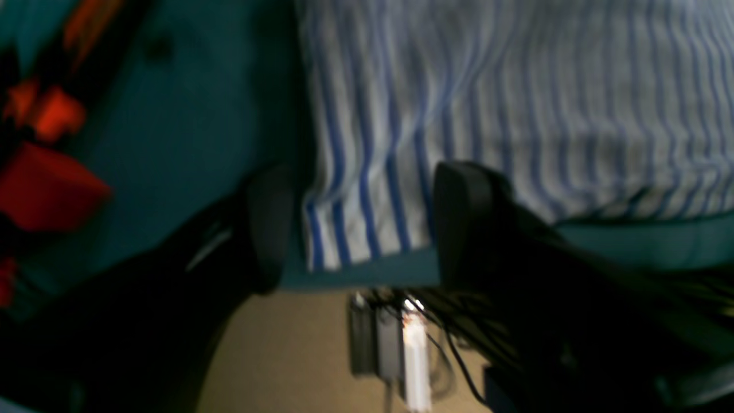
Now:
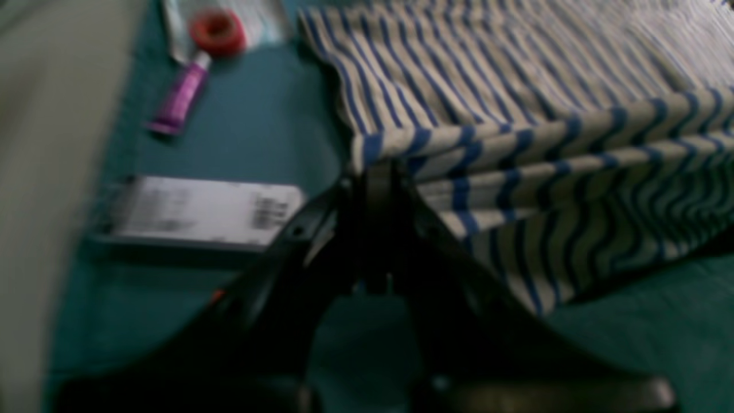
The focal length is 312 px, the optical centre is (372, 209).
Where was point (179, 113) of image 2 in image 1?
out of view
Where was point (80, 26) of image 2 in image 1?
out of view
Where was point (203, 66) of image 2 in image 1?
out of view
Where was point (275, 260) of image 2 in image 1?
on the gripper
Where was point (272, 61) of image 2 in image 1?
out of view
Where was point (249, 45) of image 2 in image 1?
out of view
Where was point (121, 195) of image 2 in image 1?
out of view
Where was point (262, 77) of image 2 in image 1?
out of view
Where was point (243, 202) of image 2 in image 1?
out of view
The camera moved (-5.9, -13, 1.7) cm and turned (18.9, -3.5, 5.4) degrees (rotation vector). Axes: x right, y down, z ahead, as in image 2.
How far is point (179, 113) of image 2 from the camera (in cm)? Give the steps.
In image 1: out of view, so can't triangulate
Estimated depth ≈ 25.1 cm
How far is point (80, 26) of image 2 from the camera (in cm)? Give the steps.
In image 1: out of view, so can't triangulate
Estimated depth ≈ 31.0 cm
